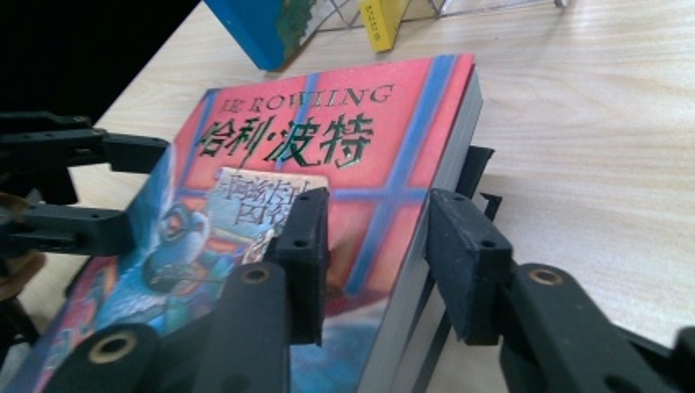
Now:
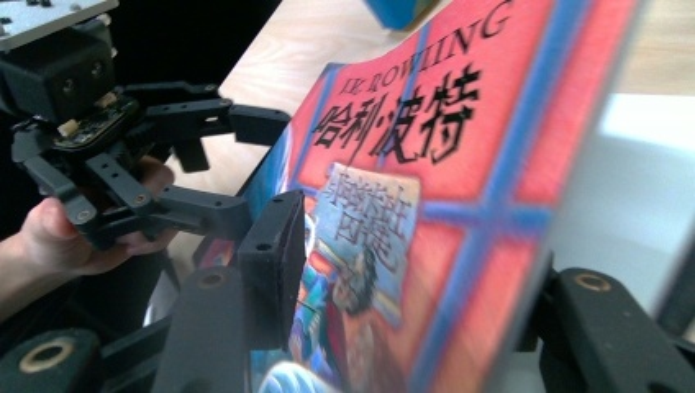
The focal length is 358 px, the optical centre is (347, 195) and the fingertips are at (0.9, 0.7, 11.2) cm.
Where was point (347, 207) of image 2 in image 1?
[245, 199]
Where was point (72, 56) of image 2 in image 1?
out of view
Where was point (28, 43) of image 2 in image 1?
out of view
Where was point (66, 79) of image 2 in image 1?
out of view
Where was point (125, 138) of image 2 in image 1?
out of view
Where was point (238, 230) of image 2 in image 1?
[119, 243]
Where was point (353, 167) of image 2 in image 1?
[246, 169]
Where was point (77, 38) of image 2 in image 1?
out of view
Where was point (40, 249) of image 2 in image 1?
out of view
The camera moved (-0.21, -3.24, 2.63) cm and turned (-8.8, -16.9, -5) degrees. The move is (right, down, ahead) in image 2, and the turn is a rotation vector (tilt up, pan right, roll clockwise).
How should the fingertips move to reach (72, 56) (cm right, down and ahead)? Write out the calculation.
Same point in image 1: out of view, so can't triangulate
Depth ≈ 17.6 cm
Right of the camera ≈ -13.6 cm
Down from the camera ≈ -7.0 cm
Offset = (right, down, depth) − fingertips = (-13.6, -7.0, 17.6) − (0.9, 0.7, 11.2) = (-14.5, -7.7, 6.4) cm
Between the fingers? no
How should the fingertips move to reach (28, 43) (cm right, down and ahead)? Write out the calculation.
Same point in image 1: out of view, so can't triangulate
Depth ≈ 16.8 cm
Right of the camera = (x − centre x) × depth ÷ focal length = (28 − 347) × 16.8 ÷ 358 = -15.0 cm
Down from the camera = (y − centre y) × depth ÷ focal length = (43 − 195) × 16.8 ÷ 358 = -7.1 cm
Offset = (right, down, depth) − fingertips = (-15.0, -7.1, 16.8) − (0.9, 0.7, 11.2) = (-15.9, -7.8, 5.6) cm
Between the fingers? no
